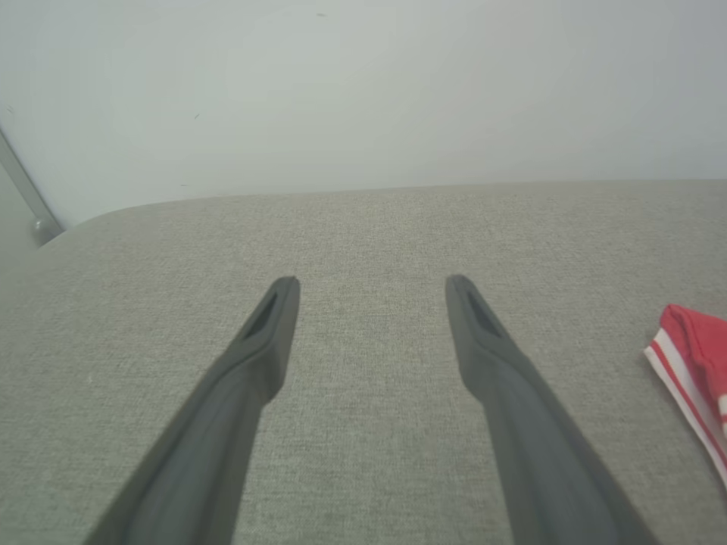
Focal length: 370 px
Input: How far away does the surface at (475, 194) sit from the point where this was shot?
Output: 379 millimeters
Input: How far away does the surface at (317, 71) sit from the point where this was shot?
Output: 512 millimeters
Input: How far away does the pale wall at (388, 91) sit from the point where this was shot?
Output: 517 millimeters
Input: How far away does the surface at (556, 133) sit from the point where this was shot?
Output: 527 millimeters
